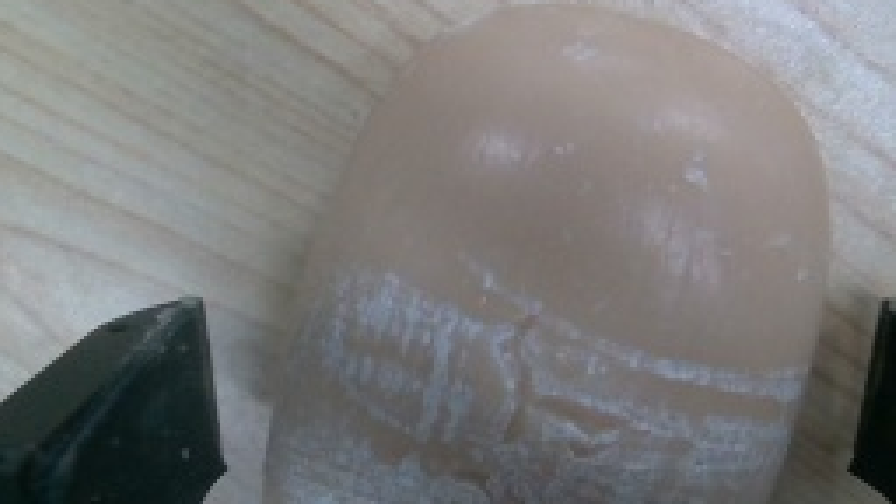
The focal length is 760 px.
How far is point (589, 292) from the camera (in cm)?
6.8
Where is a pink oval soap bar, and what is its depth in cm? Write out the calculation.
Location: (561, 302)
Edges: (297, 318), (784, 446)
Span in pixels = sqrt((784 - 297)**2 + (446 - 318)**2) = 504 px
Actual span ~ 4.9 cm
Depth = focal length * actual span / span in pixels = 760 * 4.9 / 504 = 7.4 cm
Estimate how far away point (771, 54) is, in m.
0.09
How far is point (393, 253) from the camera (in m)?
0.07
